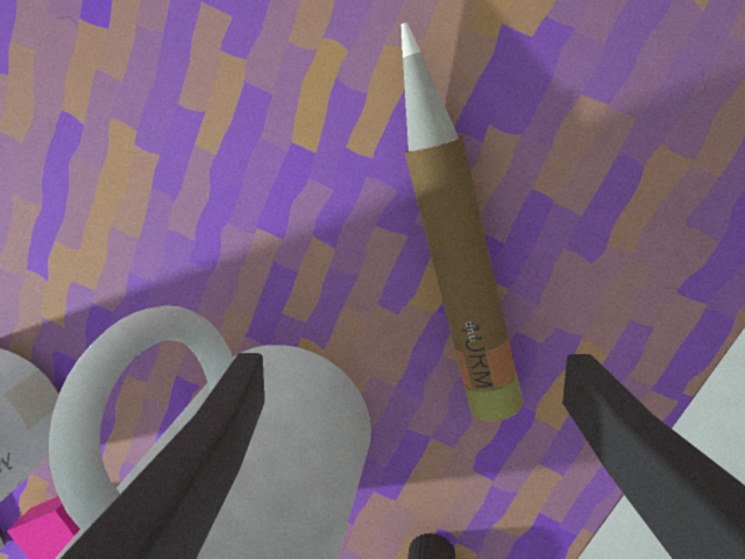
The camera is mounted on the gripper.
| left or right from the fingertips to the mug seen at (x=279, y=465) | left |
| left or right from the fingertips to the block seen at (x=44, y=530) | left |
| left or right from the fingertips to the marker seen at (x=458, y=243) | right |
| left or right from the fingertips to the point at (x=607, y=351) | right |
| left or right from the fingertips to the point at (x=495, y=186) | right |
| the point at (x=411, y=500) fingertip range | 10.9 centimeters |
